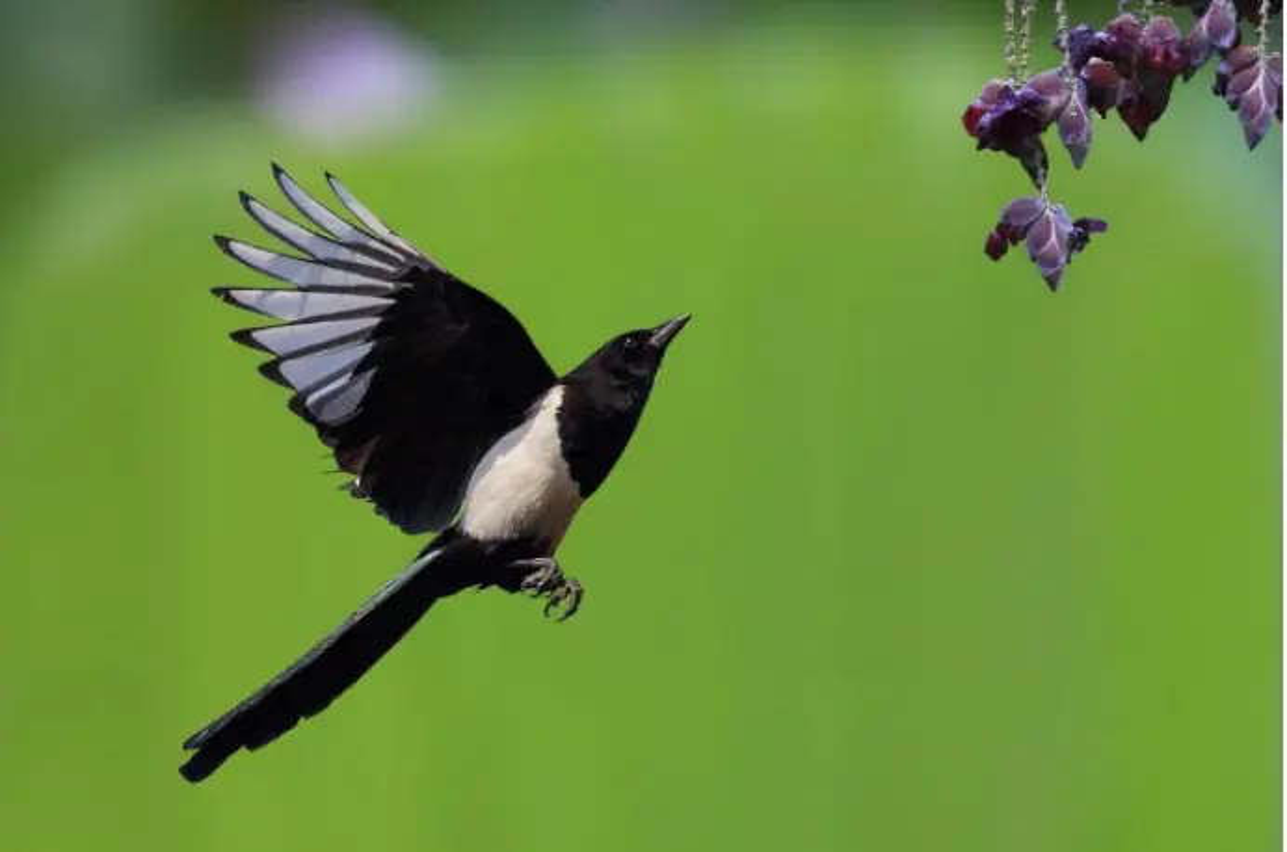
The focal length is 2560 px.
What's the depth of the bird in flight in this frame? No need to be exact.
1.7 metres
